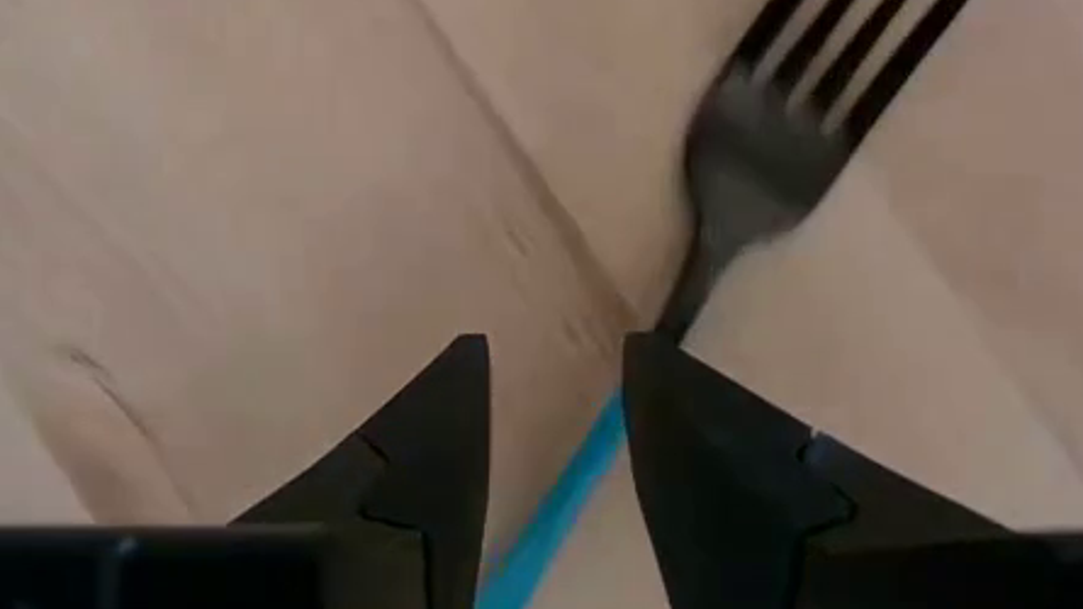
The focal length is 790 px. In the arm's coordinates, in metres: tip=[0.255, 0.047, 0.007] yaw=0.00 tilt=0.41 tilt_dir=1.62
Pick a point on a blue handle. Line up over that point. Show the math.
Blue handle: at (512, 583)
Where the gripper would land: (559, 345)
Gap right in the image ≈ -0.007 m
Gap up in the image ≈ -0.038 m
Image right, in the arm's axes = (cos(yaw), sin(yaw)) = (cos(0.00), sin(0.00)) = (1.000, 0.000)
Image up, in the arm's axes = (-sin(yaw), cos(yaw)) = (0.000, 1.000)
Move = gap right * image right + gap up * image up = -0.007 * (1.000, 0.000) + (-0.038) * (0.000, 1.000) = (-0.007, -0.038) m
Goal = tip + move = (0.255, 0.047) + (-0.007, -0.038) = (0.248, 0.009) m
Length of the move = sqrt((-0.007)^2 + (-0.038)^2) = 0.039 m
Lined up to begin with (within 0.02 m)? 0.039 >= 0.02, so no
